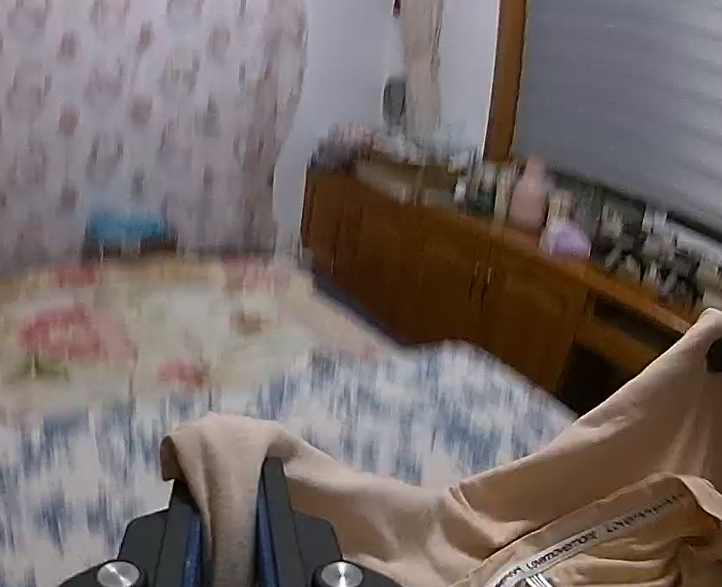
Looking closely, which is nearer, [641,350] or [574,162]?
[641,350]

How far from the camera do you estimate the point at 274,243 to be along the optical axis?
2.478 m

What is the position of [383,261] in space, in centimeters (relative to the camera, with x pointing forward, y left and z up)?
(213.3, -9.3, 12.9)

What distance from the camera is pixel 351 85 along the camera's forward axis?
248.1 centimetres

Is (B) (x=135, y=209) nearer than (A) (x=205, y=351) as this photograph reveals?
No

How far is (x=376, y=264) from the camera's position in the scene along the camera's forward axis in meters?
2.166

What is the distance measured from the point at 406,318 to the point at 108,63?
1.545 m

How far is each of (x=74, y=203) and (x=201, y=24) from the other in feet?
3.020

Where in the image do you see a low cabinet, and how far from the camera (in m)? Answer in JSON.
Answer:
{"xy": [450, 257], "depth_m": 1.835}

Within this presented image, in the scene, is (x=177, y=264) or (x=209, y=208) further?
(x=209, y=208)

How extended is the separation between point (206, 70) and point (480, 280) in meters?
1.370

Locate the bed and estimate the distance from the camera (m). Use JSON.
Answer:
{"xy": [30, 454], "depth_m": 0.354}

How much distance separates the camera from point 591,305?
1440mm

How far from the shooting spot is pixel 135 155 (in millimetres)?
1969

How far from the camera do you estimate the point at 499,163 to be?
83.78 inches

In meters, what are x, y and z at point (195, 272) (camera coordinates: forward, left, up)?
(1.525, 0.490, 0.066)

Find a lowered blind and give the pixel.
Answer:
(673, 51)

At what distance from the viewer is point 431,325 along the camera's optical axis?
1936mm

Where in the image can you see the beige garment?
[604,540]

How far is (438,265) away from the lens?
1.886 m

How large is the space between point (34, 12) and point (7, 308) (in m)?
1.238
